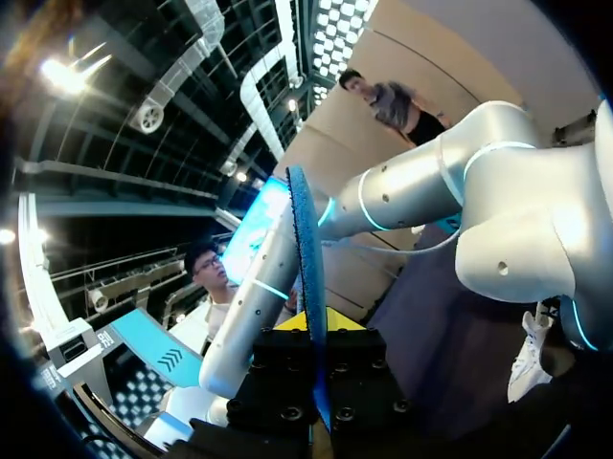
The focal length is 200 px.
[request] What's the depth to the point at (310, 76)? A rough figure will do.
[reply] About 497 centimeters from the camera.
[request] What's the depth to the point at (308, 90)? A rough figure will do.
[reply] About 545 centimeters from the camera.
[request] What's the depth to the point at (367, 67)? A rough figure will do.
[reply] About 159 centimeters from the camera.
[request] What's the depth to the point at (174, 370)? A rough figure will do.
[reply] About 143 centimeters from the camera.
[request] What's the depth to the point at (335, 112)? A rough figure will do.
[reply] About 191 centimeters from the camera.
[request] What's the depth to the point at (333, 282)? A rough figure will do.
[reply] About 220 centimeters from the camera.
